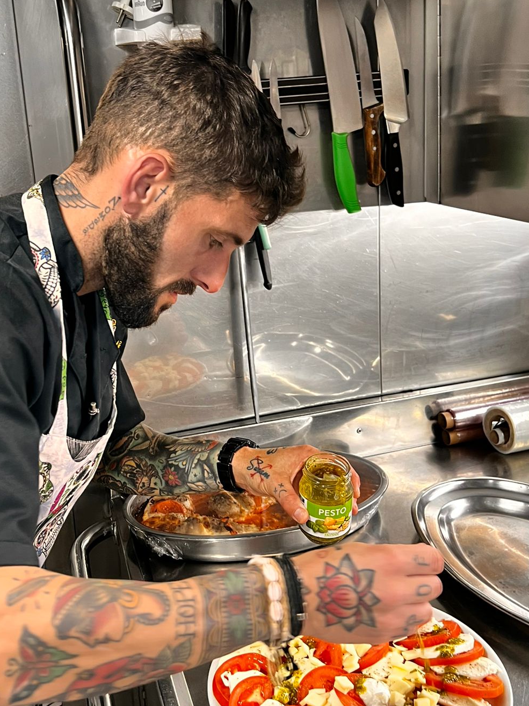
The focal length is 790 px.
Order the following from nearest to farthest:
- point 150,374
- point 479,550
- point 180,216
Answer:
point 180,216, point 479,550, point 150,374

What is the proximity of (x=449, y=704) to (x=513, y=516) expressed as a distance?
0.55 meters

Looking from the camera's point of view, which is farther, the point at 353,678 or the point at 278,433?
the point at 278,433

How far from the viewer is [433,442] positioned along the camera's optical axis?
1799 mm

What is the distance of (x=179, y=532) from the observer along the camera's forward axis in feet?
4.33

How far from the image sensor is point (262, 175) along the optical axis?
0.92 m

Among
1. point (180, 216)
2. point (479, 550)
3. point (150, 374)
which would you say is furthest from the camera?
point (150, 374)

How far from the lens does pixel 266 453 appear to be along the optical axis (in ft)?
4.36

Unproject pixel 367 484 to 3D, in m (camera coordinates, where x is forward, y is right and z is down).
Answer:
(1.46, 0.18, 0.24)

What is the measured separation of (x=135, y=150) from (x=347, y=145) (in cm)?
92

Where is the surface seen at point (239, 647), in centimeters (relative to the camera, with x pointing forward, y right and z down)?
(79, -3, 29)

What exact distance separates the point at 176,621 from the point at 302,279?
1.11 metres

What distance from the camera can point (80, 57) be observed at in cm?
145

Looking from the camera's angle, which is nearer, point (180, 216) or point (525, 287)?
point (180, 216)

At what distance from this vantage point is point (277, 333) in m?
1.78

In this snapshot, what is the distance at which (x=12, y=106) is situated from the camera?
1.49 m

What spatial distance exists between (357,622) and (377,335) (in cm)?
112

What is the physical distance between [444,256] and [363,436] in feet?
1.54

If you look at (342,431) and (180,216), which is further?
(342,431)

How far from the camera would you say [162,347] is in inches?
66.9

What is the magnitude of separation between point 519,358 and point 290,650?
119cm

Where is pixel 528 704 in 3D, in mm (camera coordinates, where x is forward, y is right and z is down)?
(1030, 328, 438)

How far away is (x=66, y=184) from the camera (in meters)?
0.93
